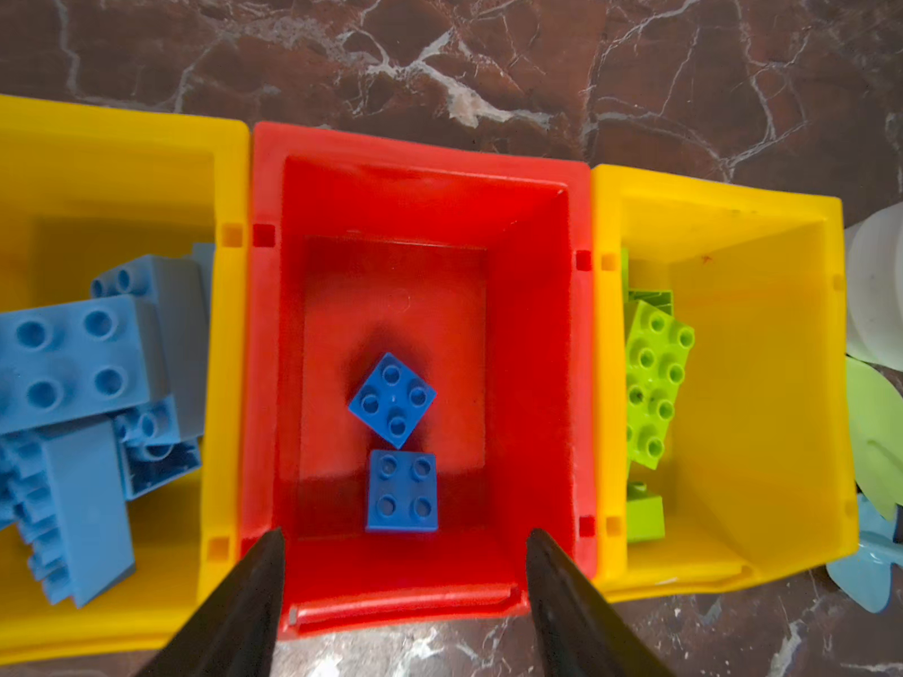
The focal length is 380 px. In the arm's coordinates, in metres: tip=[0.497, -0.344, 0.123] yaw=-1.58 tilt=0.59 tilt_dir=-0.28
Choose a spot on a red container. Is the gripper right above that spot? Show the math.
Red container: pixel (526, 351)
Going straight down, the gripper lands at: (368, 472)
Offset right in the picture ≈ 0.068 m
Offset up in the picture ≈ 0.052 m
Picture right, in the arm's axes = (cos(yaw), sin(yaw)) = (cos(-1.58), sin(-1.58)) = (-0.009, -1.000)
Picture up, in the arm's axes = (-sin(yaw), cos(yaw)) = (1.000, -0.009)
Move = offset right × picture right + offset up × picture up = 0.068 × (-0.009, -1.000) + 0.052 × (1.000, -0.009) = (0.051, -0.068) m
New position = tip + move = (0.497, -0.344) + (0.051, -0.068) = (0.548, -0.412) m
Length of the move = √(0.051² + (-0.068)²) = 0.085 m
Lined up (within 0.02 m)? 0.085 ≥ 0.02, so no
